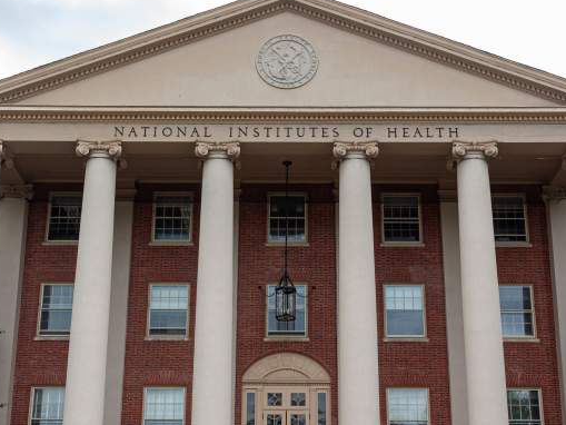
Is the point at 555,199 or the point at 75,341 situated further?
the point at 555,199

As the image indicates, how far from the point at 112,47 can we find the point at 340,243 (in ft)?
32.2

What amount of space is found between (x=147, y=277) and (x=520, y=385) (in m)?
13.7

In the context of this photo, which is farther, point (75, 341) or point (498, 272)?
point (498, 272)

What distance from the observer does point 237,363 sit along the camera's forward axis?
1366 inches

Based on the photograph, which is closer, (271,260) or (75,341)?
(75,341)

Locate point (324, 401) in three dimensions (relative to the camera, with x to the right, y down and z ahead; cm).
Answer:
(142, 648, 3431)

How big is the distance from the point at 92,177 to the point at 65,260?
17.7 feet

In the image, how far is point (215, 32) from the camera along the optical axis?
110ft

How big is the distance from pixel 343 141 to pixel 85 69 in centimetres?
875

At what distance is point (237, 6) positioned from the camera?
33.2 m

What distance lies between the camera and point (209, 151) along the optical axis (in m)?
32.3

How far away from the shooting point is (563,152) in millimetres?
33147

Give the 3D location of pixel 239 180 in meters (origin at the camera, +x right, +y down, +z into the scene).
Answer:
(-1.58, -1.15, 36.56)

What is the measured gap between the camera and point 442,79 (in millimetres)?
33015

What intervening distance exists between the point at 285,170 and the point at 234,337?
6.22 metres

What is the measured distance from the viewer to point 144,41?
3299 cm

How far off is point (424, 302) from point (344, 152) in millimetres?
6970

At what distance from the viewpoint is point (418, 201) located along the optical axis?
3705 cm

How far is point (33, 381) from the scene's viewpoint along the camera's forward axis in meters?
34.6

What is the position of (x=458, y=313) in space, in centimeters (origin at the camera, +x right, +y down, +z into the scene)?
(622, 356, 3536)
